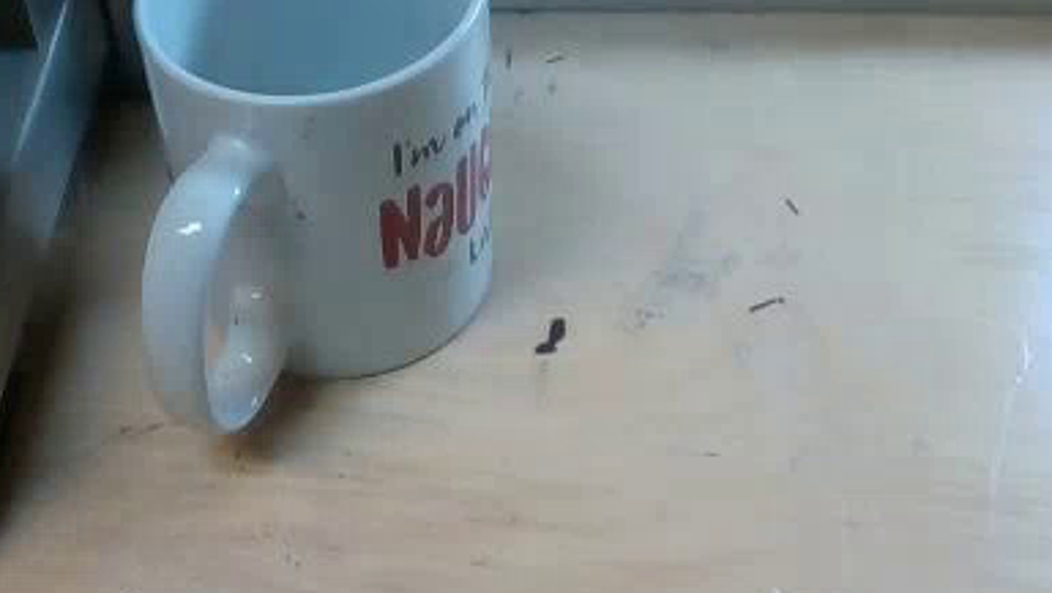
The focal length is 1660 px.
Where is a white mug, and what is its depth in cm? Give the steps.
Location: (312, 28)
Edges: (171, 159), (488, 151)
Size in the image = √((488 − 171)² + (159 − 151)²) = 317 px
True size ≈ 7.5 cm
Depth = focal length × true size / size in the image = 1660 × 7.5 / 317 = 39.3 cm
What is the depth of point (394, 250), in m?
0.398
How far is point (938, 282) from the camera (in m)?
0.432
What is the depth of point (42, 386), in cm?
44.0
